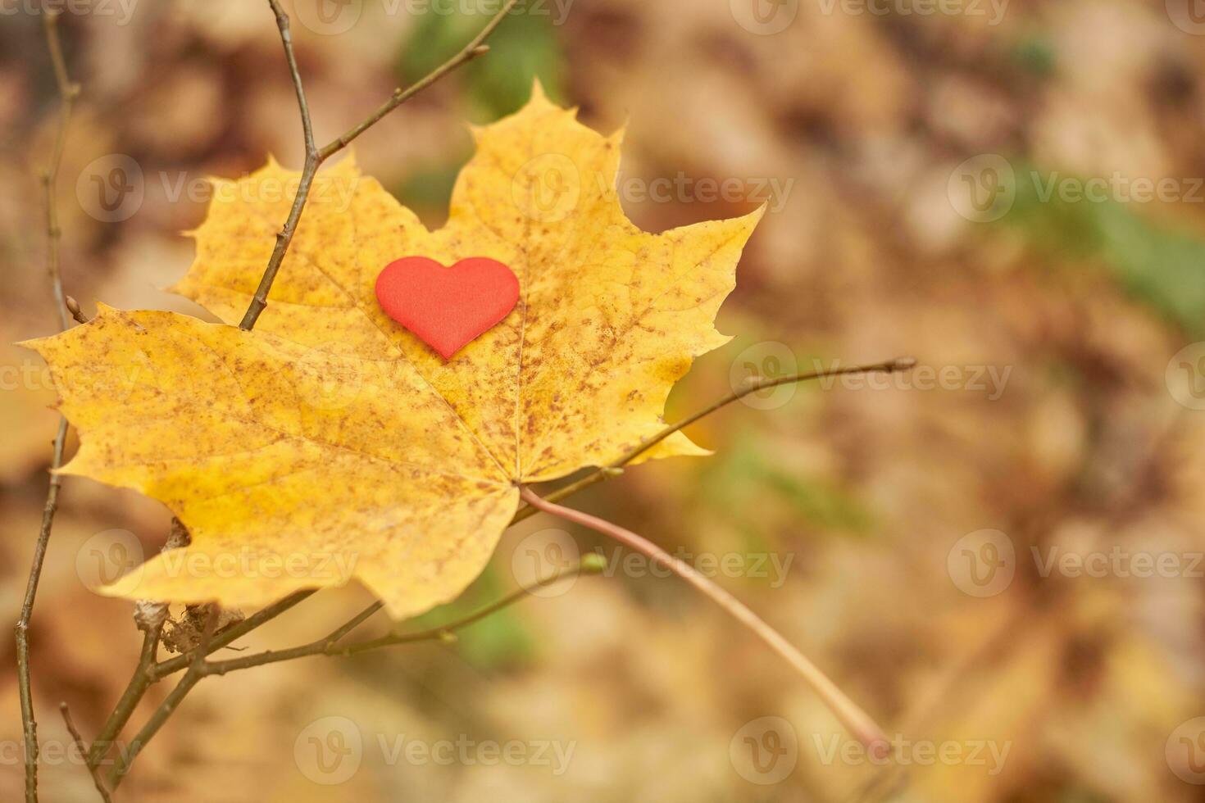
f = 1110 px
How long would the red heart be if I held it up to a ruler? In cm, please. Answer in JSON.
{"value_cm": 3}
